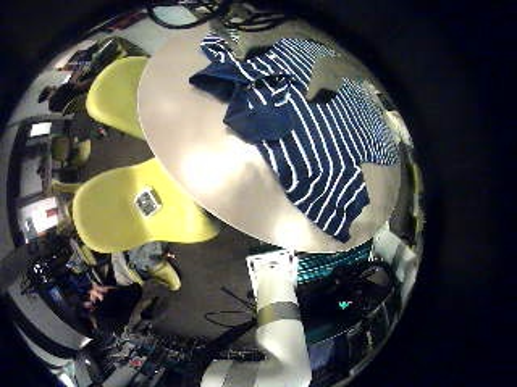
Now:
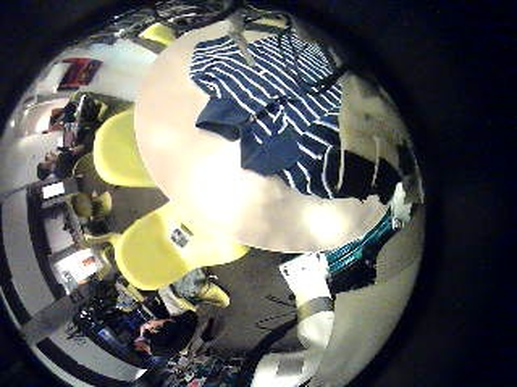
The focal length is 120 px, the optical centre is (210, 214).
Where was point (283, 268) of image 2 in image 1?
[249, 261]
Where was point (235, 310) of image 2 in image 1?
[184, 295]
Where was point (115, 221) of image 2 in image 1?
[88, 174]
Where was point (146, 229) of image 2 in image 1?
[112, 184]
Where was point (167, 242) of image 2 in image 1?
[131, 205]
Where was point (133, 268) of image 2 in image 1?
[87, 223]
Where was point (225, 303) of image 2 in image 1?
[175, 286]
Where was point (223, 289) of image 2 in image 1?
[177, 271]
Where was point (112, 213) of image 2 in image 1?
[87, 164]
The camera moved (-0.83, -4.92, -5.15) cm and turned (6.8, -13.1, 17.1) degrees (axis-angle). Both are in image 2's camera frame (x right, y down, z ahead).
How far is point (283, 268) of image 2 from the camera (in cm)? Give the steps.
In image 1: (249, 261)
Lens distortion: too large to triangulate
Depth ~ 30.6 cm
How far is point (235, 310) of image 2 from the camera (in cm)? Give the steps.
In image 1: (184, 295)
Lens distortion: too large to triangulate
Depth ~ 138.6 cm
